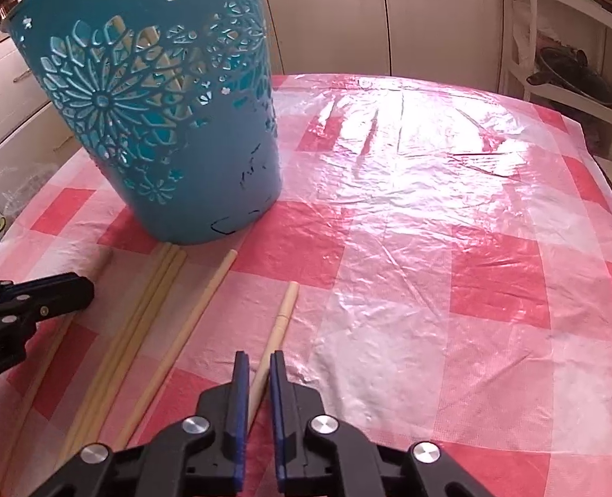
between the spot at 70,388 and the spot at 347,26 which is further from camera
The spot at 347,26.

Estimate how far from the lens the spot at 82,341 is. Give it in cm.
14 cm.

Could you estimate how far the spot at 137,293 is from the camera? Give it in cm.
16 cm.

